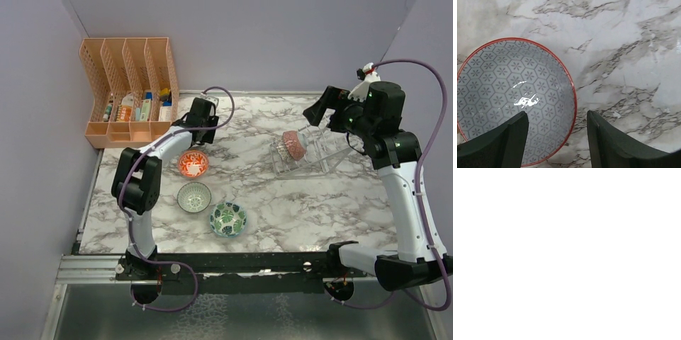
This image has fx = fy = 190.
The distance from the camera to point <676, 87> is 208 mm.
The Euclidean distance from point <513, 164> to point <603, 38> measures 162 mm.
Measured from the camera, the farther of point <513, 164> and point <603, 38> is point <603, 38>.
